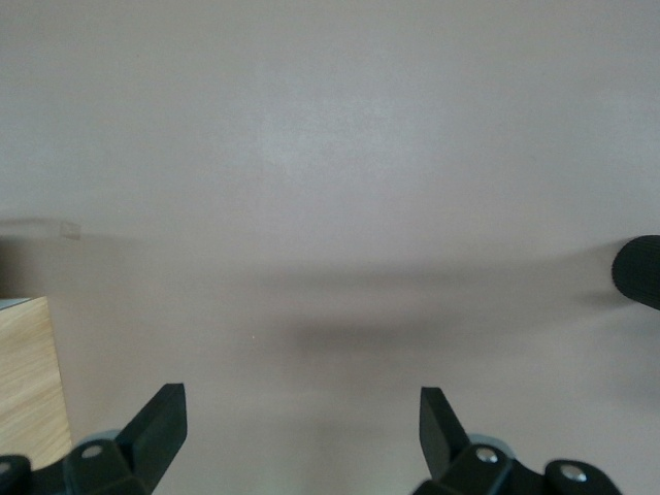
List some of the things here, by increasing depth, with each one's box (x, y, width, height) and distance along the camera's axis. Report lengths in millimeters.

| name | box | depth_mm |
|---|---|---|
| black cylindrical object | [612, 235, 48, 74] | 510 |
| light wooden block | [0, 298, 71, 171] | 548 |

